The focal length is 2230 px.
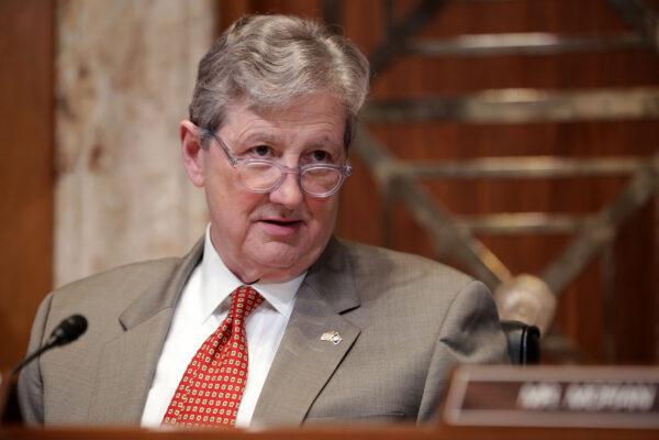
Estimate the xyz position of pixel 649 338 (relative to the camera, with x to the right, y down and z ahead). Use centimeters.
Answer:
(119, 44, 832)

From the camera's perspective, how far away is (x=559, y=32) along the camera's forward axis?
8.41m

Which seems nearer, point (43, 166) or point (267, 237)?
point (267, 237)

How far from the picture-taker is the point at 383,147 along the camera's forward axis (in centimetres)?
863

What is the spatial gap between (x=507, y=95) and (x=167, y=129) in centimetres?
145

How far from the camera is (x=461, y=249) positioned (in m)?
8.52

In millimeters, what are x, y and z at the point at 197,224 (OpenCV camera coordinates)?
(-457, 17, 7707)

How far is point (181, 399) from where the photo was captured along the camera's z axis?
4480mm

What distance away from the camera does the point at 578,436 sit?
2.76m

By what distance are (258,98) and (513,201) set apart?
4.12 meters

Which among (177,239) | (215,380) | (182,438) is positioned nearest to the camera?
(182,438)

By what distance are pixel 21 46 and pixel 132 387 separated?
11.6ft

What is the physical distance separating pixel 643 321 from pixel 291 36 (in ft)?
13.0

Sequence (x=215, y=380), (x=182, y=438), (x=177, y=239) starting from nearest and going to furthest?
(x=182, y=438) → (x=215, y=380) → (x=177, y=239)

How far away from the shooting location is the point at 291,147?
4551 mm

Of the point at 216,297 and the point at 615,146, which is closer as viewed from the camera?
the point at 216,297

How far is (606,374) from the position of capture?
9.20 feet

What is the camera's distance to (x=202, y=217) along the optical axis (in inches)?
304

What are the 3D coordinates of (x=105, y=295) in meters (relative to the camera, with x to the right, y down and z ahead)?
(-0.52, 0.17, 5.16)

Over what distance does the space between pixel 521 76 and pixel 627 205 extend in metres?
0.63

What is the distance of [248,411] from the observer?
4.39 meters

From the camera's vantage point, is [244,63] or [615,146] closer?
[244,63]

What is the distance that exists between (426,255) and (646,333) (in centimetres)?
93
